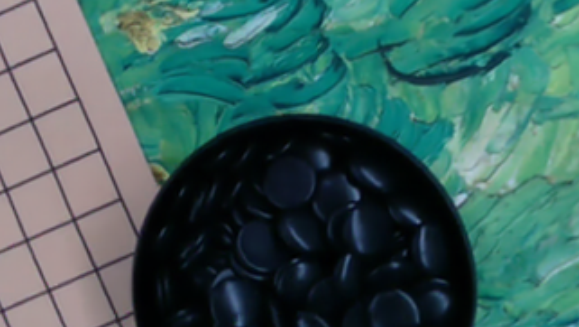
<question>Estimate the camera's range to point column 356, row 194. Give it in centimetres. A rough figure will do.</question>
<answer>31 cm</answer>
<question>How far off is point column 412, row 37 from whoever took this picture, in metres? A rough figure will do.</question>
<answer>0.34 m</answer>
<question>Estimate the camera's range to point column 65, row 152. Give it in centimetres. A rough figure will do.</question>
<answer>36 cm</answer>
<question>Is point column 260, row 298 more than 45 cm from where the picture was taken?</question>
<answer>no</answer>
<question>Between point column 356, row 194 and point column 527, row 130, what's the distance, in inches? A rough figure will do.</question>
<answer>3 in</answer>
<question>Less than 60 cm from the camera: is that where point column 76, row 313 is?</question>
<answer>yes</answer>
